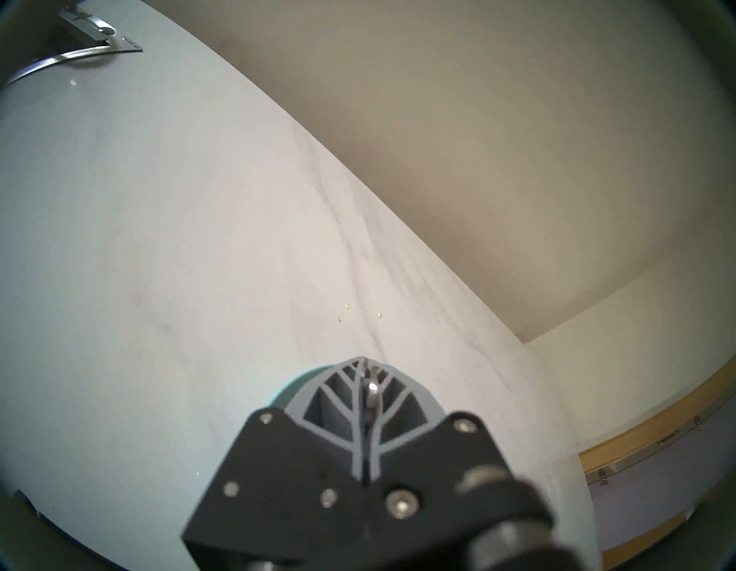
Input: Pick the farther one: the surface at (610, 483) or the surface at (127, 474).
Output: That would be the surface at (610, 483).
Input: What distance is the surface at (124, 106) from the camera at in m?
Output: The camera is 0.282 metres from the surface at (124, 106).
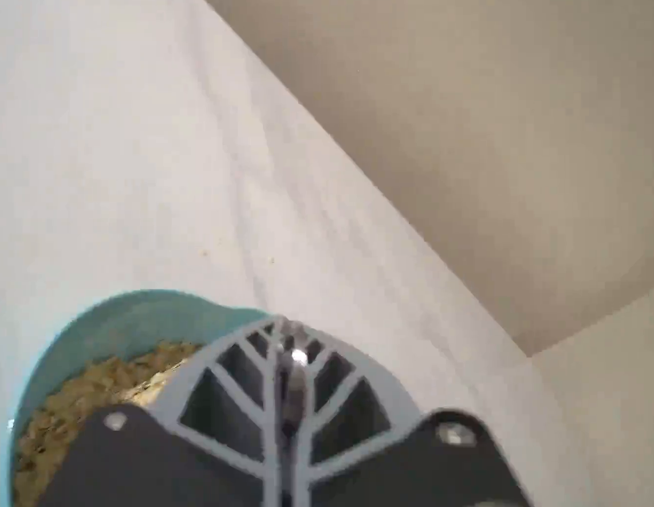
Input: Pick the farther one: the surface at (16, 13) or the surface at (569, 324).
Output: That would be the surface at (569, 324).
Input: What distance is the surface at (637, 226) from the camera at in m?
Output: The camera is 1.218 metres from the surface at (637, 226).
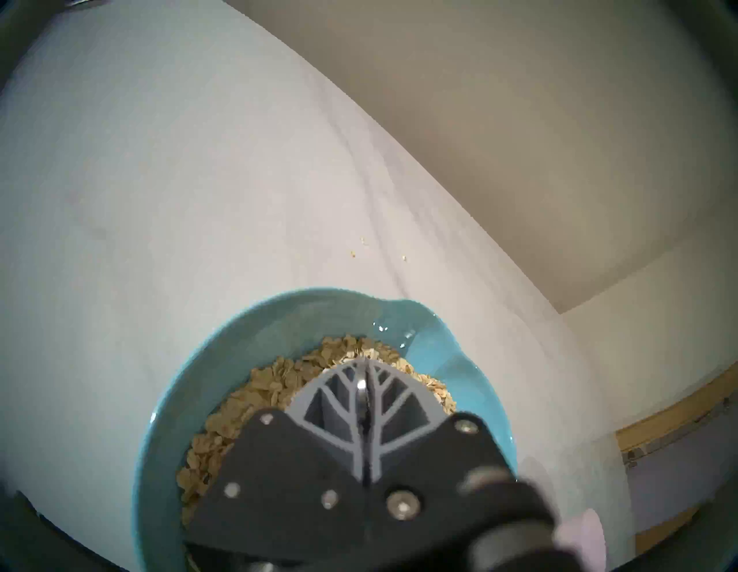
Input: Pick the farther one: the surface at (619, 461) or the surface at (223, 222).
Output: That would be the surface at (619, 461).
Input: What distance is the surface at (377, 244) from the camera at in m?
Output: The camera is 0.325 metres from the surface at (377, 244).
